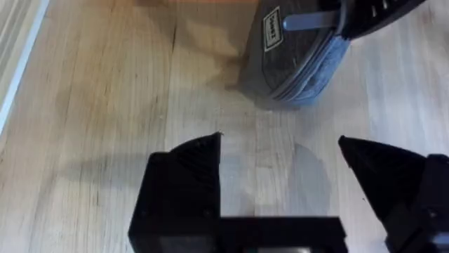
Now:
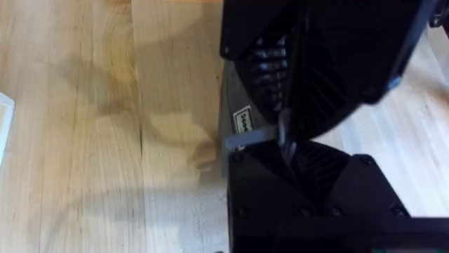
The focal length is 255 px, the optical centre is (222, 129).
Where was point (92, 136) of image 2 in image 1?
[129, 23]
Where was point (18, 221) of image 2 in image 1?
[50, 82]
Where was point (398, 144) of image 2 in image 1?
[419, 99]
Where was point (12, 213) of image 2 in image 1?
[45, 74]
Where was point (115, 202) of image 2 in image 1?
[142, 86]
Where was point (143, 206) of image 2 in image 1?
[167, 96]
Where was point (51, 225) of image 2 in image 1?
[80, 92]
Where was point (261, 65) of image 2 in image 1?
out of view
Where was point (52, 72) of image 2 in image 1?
out of view
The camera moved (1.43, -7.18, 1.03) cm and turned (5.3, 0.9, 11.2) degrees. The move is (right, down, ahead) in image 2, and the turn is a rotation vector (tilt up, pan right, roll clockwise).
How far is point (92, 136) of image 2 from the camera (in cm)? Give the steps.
Same point in image 1: (129, 23)
Lens distortion: small
Without the rotation = (129, 23) rotated by (-5.3, -0.9, -11.2) degrees = (111, 69)
Parallax in y = 69 - 136 = -67 px
Pixels from centre = 69 - 129 = -60 px
Depth = (focal length * move down - pixels from centre * move ahead) / parallax = (255 * (-7.18) - (-60) * 1.03) / (-67) = (-1830.9 - (-61.8)) / (-67) = -1769.1 / (-67) = 26.4 cm
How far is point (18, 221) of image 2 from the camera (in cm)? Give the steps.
Same point in image 1: (50, 82)
Lens distortion: small
Without the rotation = (50, 82) rotated by (-5.3, -0.9, -11.2) degrees = (42, 140)
Parallax in y = 140 - 221 = -81 px
Pixels from centre = 140 - 129 = 11 px
Depth = (focal length * move down - pixels from centre * move ahead) / parallax = (255 * (-7.18) - 11 * 1.03) / (-81) = (-1830.9 - 11.33) / (-81) = -1842.23 / (-81) = 22.7 cm
